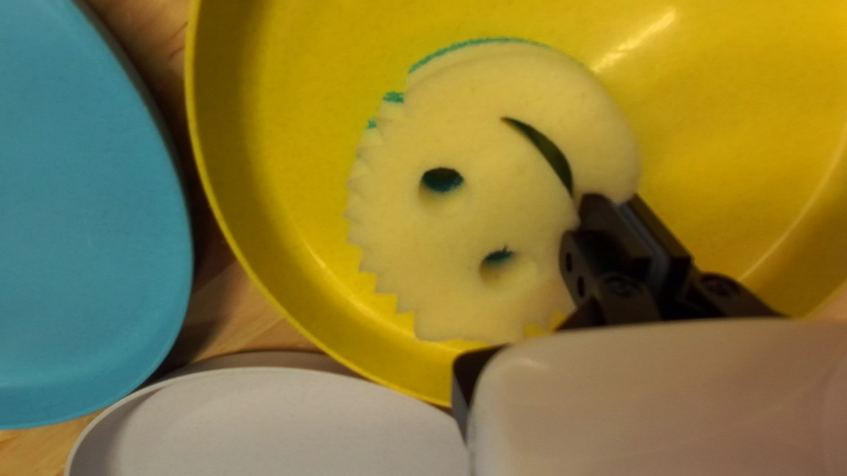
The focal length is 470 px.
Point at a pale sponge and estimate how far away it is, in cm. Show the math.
Position in the image: (463, 212)
Opposite edges: (414, 321), (557, 51)
Span in pixels = √((557 − 414)² + (321 − 51)²) = 306 px
Real span ≈ 10.0 cm
Distance from the camera = focal length × real span / span in pixels = 470 × 10.0 / 306 = 15.4 cm
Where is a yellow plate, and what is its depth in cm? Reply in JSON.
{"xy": [721, 72], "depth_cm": 16.4}
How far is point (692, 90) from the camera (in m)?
0.167
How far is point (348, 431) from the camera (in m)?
0.256
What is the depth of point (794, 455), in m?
0.059
